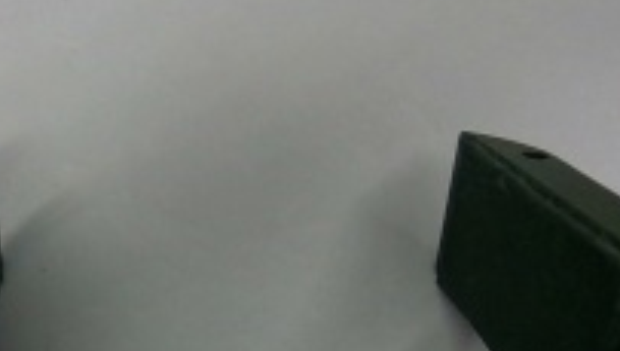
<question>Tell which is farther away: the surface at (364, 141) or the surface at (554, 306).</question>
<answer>surface at (364, 141)</answer>
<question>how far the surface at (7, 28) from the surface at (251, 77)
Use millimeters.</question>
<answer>49</answer>
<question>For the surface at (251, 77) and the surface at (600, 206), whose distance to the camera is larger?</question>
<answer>surface at (251, 77)</answer>
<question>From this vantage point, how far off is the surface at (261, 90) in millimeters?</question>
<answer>127</answer>
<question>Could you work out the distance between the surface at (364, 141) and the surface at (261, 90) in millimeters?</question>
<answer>22</answer>
